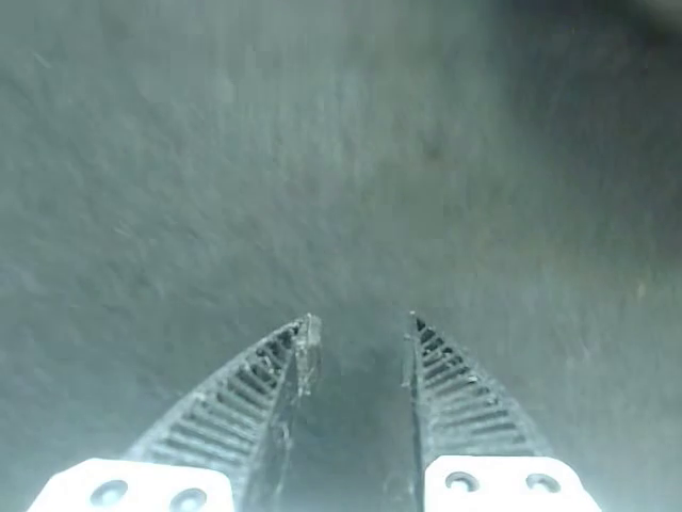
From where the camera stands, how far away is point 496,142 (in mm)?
151

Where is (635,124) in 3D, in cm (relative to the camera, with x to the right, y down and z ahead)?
(9.2, -3.8, 14.9)

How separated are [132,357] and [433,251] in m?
0.09

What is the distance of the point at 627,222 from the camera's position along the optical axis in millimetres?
146

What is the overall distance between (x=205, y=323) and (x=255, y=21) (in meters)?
0.10

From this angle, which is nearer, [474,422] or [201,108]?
[474,422]

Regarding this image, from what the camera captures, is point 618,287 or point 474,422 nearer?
point 474,422

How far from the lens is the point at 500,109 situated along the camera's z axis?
0.498 feet

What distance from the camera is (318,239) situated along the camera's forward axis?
0.15 m

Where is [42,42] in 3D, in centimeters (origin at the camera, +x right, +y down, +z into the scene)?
(-9.7, -6.8, 16.0)

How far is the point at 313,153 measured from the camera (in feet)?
0.50

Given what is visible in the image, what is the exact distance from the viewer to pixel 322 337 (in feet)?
0.47

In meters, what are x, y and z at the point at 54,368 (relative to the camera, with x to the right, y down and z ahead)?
(-0.082, 0.035, 0.143)

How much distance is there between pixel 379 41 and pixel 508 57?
4.1 centimetres

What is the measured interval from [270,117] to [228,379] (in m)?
0.09

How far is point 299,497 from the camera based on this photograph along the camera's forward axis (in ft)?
0.45

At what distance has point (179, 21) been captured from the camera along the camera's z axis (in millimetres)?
159

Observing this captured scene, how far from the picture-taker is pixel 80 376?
142mm

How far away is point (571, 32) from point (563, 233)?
0.212 ft

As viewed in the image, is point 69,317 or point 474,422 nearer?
point 474,422
